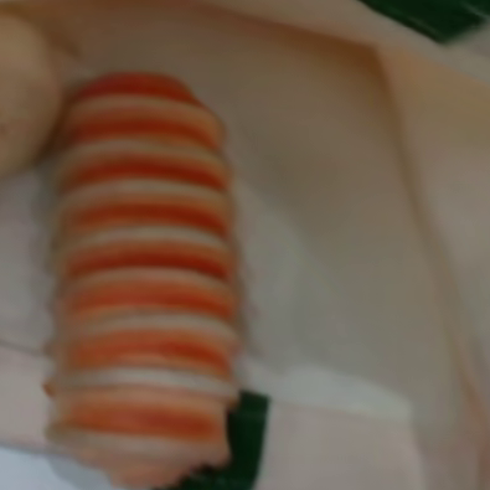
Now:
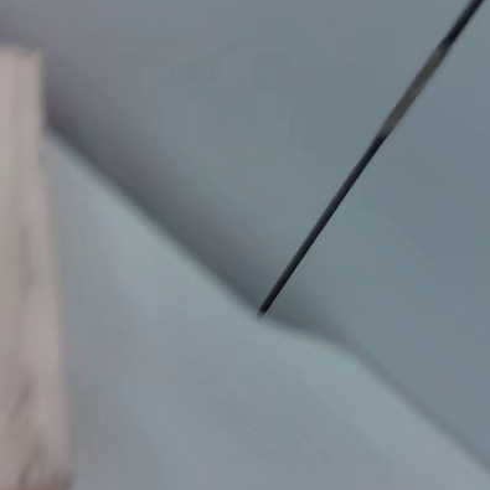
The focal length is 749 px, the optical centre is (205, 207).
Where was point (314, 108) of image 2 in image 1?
out of view
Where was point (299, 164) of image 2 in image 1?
out of view
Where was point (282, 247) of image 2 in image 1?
out of view
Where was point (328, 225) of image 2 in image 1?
out of view
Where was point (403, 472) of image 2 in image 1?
out of view
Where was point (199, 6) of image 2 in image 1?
out of view
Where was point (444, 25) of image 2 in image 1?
out of view
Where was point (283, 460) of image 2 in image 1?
out of view
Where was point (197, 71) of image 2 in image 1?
out of view
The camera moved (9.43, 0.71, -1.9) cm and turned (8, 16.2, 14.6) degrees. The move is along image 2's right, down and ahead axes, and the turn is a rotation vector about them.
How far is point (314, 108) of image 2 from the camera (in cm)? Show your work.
In image 1: out of view, so can't triangulate
Depth by eye ≈ 34.7 cm
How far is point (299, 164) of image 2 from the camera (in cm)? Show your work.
In image 1: out of view, so can't triangulate
Depth by eye ≈ 36.8 cm
